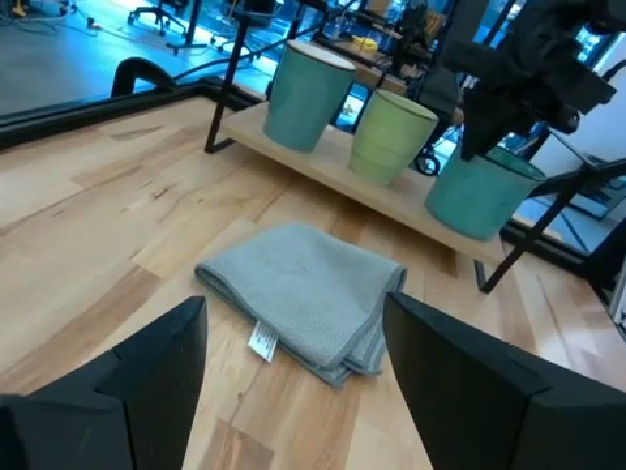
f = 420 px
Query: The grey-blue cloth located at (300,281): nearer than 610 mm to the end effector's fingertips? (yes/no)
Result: Yes
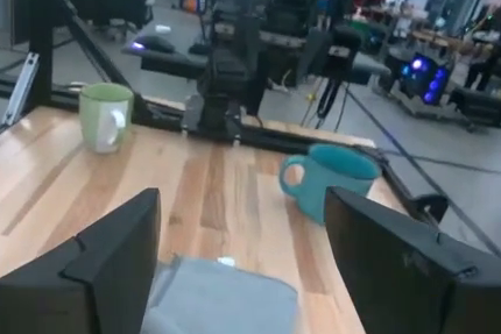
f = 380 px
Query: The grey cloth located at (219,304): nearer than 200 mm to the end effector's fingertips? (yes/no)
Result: No
